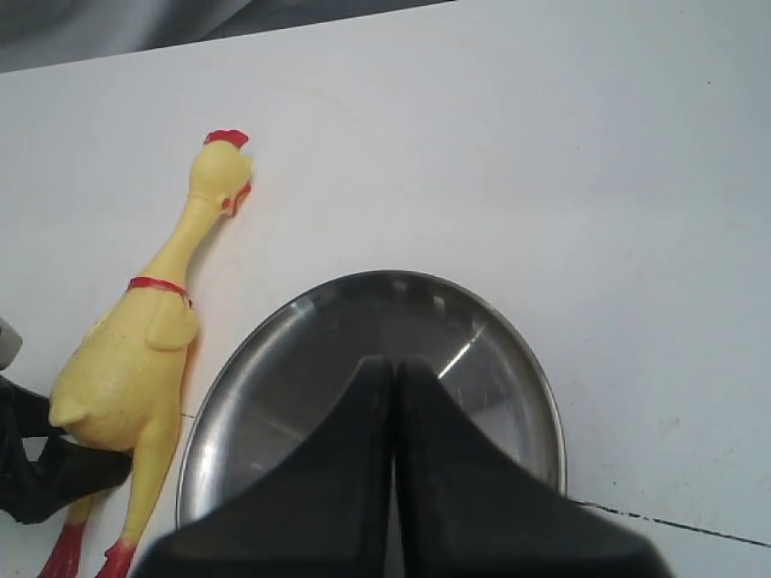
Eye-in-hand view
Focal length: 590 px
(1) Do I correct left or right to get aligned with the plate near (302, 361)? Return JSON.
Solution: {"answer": "left"}
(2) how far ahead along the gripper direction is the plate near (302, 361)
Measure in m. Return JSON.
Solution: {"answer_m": 0.289}
